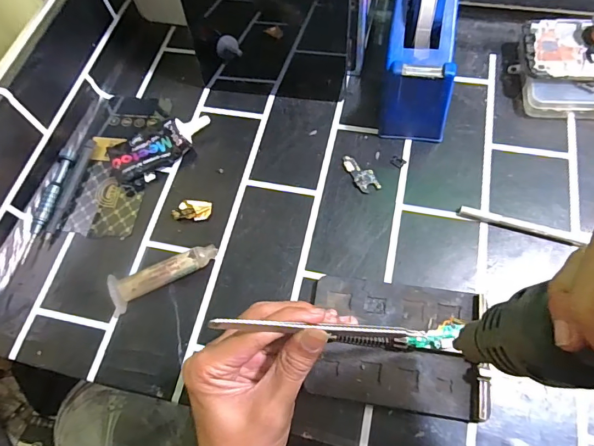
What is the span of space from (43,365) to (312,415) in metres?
0.216

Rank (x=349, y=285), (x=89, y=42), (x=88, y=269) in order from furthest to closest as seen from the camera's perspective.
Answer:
(x=89, y=42), (x=88, y=269), (x=349, y=285)

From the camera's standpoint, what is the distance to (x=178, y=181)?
39.4 cm

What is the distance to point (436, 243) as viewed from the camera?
0.343m

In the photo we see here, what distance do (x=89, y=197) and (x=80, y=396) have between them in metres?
0.517

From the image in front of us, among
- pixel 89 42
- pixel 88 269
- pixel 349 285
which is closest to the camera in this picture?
pixel 349 285

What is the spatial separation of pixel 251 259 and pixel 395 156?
0.531ft

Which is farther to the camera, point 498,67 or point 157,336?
point 498,67

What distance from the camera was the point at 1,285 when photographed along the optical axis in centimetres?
35.3

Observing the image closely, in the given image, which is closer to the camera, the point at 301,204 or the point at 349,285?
the point at 349,285

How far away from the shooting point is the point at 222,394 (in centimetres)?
24.3

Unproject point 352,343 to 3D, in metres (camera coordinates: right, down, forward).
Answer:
(0.041, 0.089, 0.309)

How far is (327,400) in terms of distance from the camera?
0.302 metres

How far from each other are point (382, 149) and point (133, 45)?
308 mm

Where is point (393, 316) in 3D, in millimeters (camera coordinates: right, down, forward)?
(73, 71, 316)

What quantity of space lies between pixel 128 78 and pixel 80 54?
0.208 ft

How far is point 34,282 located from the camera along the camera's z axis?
360mm

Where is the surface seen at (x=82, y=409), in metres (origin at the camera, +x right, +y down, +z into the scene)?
(-0.370, 0.321, 0.718)

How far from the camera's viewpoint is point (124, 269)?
0.356 meters

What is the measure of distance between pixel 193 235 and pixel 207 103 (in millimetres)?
150

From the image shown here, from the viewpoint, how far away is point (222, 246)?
35.9 centimetres

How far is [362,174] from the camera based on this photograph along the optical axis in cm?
37.5
